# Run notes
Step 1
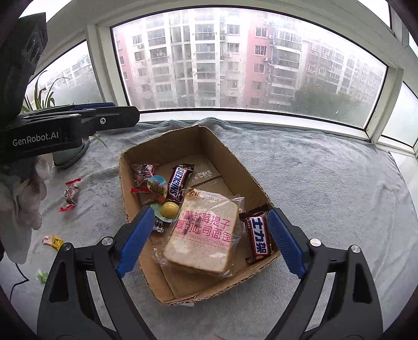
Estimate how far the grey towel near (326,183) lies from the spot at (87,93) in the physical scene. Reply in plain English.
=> The distance separating the spot at (87,93) and the grey towel near (326,183) is roughly 70.3 centimeters.
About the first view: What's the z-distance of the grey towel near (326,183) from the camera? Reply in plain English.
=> The grey towel near (326,183) appears at a camera distance of 26.9 centimeters.
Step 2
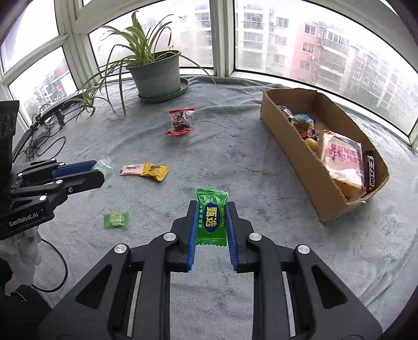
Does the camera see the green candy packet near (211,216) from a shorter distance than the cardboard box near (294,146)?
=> yes
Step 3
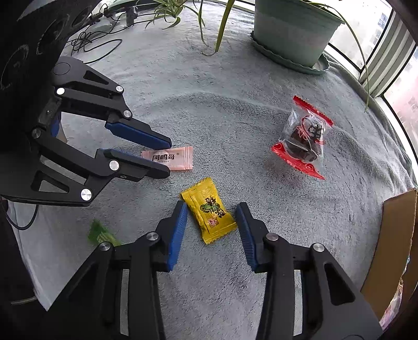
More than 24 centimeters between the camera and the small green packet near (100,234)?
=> no
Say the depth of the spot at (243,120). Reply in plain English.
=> The depth at the spot at (243,120) is 15.2 centimeters.
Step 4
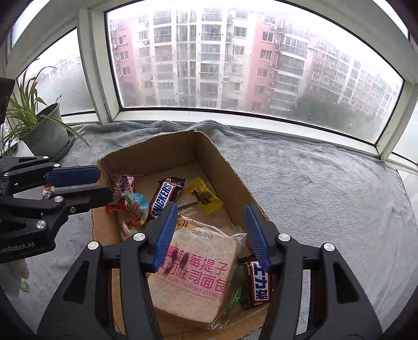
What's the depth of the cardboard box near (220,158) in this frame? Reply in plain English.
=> The cardboard box near (220,158) appears at a camera distance of 20.8 centimeters.
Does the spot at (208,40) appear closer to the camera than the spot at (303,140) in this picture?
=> yes
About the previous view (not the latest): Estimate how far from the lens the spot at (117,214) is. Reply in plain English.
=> The depth at the spot at (117,214) is 12.0 centimeters.
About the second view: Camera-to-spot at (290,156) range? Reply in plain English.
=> The depth of the spot at (290,156) is 23.3 centimeters.
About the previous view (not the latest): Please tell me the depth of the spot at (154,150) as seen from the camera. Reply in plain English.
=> The range from the camera to the spot at (154,150) is 14.0 centimeters.
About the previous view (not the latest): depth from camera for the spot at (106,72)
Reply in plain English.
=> The camera sees the spot at (106,72) at a depth of 19.5 centimeters.
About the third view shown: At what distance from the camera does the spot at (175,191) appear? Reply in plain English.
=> The z-distance from the camera to the spot at (175,191) is 12.8 centimeters.
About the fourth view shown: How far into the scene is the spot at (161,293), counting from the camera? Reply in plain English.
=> The camera's distance to the spot at (161,293) comes out to 11.1 centimeters.
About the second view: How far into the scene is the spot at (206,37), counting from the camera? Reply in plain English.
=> From the look of it, the spot at (206,37) is 38.3 centimeters from the camera.
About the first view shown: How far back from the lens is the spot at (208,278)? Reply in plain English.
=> The camera is separated from the spot at (208,278) by 17.3 centimeters.
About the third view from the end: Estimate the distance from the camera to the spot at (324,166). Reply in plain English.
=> The z-distance from the camera to the spot at (324,166) is 15.5 centimeters.
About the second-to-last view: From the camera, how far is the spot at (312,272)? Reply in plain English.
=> The z-distance from the camera to the spot at (312,272) is 5.0 centimeters.
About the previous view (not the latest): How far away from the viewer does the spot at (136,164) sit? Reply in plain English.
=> The depth at the spot at (136,164) is 10.6 centimeters.
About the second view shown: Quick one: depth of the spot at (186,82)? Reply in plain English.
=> From the lens, the spot at (186,82) is about 42.8 centimeters away.
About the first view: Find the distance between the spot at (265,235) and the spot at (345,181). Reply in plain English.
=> From the spot at (265,235) to the spot at (345,181) it is 25.9 centimeters.
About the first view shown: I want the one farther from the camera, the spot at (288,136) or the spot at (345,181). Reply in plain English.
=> For the spot at (288,136) versus the spot at (345,181), the deeper object is the spot at (288,136).
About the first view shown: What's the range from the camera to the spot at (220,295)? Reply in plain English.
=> The estimated depth of the spot at (220,295) from the camera is 15.9 centimeters.
